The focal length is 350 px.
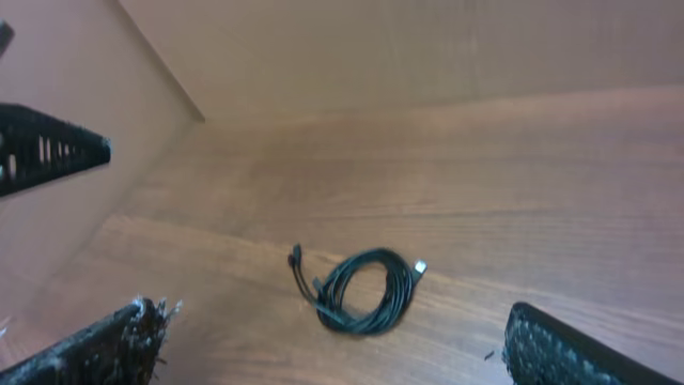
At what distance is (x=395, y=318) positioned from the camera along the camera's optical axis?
42.4 cm

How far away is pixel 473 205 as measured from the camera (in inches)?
19.75

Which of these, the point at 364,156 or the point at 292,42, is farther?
the point at 292,42

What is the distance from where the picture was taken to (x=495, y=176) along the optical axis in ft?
1.716

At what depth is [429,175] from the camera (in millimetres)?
577

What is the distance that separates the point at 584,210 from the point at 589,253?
6.5cm

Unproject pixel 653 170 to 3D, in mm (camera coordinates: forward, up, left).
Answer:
(434, 26, -398)

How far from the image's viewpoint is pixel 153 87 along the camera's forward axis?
40.07 inches

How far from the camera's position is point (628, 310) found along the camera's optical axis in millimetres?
347

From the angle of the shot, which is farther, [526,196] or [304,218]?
[304,218]

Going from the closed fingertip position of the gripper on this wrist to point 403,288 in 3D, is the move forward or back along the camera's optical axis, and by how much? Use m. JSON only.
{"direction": "forward", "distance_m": 0.344}

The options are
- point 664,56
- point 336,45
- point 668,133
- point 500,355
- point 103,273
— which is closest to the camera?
point 500,355

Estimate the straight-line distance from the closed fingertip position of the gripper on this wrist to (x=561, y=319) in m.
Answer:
0.373

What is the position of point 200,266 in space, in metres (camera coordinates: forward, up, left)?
(0.642, -0.141, 0.257)

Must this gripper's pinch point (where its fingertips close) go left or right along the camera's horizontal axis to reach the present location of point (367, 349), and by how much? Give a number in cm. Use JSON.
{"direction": "right", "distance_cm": 3.5}

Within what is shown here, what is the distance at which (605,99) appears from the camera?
541 mm

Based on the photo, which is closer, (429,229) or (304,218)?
(429,229)

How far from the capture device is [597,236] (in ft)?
1.335

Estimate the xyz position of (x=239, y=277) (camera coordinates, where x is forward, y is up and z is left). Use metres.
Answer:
(0.586, -0.146, 0.167)

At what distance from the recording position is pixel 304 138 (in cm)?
80.5

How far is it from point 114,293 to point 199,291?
226 millimetres

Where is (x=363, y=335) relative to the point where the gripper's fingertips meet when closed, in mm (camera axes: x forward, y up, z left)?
(340, -147, -32)

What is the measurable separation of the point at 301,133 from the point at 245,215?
247mm

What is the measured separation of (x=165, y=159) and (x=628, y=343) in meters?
1.083

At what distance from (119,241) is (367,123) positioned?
644 mm

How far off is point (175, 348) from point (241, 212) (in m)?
0.269

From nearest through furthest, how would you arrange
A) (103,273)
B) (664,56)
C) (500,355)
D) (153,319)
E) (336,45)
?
1. (153,319)
2. (500,355)
3. (664,56)
4. (336,45)
5. (103,273)
